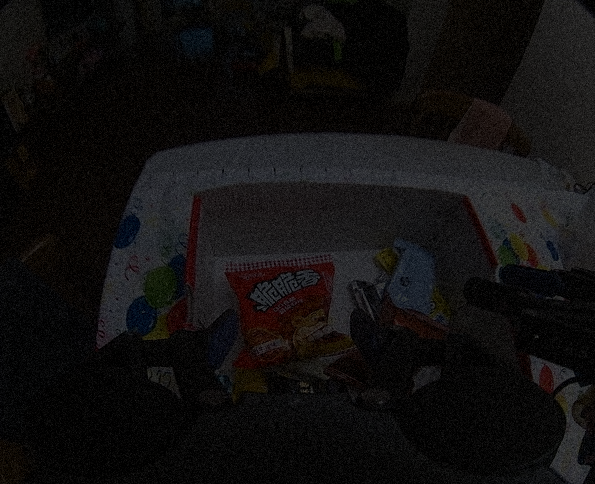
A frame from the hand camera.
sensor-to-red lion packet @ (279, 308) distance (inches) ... 8.4
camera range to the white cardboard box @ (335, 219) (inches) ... 11.2
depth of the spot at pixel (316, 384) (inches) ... 8.9
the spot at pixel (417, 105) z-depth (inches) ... 24.9
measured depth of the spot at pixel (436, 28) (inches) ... 53.3
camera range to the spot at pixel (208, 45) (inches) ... 99.9
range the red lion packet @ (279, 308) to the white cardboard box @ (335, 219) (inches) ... 4.6
